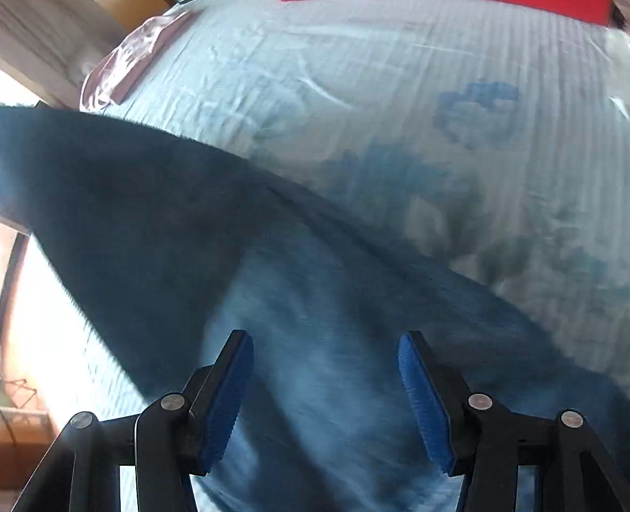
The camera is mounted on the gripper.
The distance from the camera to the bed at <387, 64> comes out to 9 in.
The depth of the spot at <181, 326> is 8 in.
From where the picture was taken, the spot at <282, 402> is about 6 in away.
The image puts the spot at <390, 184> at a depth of 8 in.
